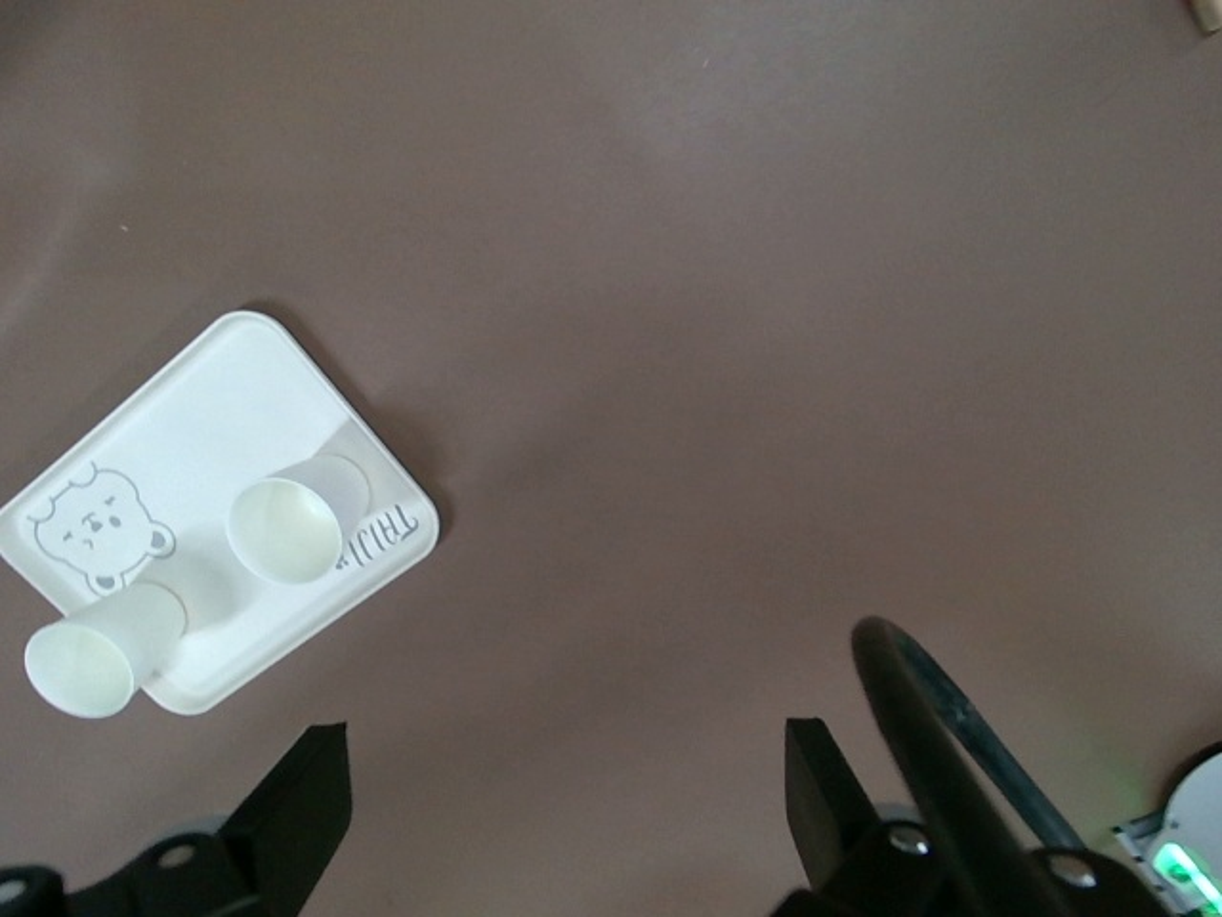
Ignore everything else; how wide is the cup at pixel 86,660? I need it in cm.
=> 7.0 cm wide.
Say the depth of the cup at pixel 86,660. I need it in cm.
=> The depth is 50.6 cm.
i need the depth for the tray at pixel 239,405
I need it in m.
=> Its depth is about 0.533 m.
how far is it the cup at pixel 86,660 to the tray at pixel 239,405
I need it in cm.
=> Close to 20.2 cm.
